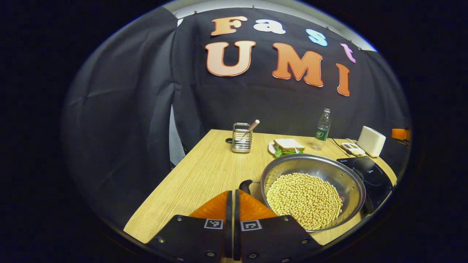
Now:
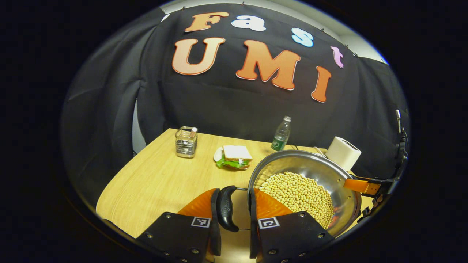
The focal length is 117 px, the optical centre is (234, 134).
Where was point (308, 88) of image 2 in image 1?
[334, 84]
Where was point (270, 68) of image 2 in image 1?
[300, 68]
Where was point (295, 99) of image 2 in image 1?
[325, 95]
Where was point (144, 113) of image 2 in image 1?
[182, 116]
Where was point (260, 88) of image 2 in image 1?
[295, 87]
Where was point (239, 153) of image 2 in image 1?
[292, 144]
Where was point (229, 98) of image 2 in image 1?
[269, 96]
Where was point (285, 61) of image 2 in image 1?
[311, 60]
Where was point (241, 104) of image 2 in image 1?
[280, 102]
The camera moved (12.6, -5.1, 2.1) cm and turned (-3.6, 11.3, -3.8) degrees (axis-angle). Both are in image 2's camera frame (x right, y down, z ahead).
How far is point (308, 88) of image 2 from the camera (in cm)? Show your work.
Match in image 1: (334, 84)
Lens distortion: too large to triangulate
Depth ~ 57.7 cm
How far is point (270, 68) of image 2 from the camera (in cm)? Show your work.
Match in image 1: (300, 68)
Lens distortion: too large to triangulate
Depth ~ 54.5 cm
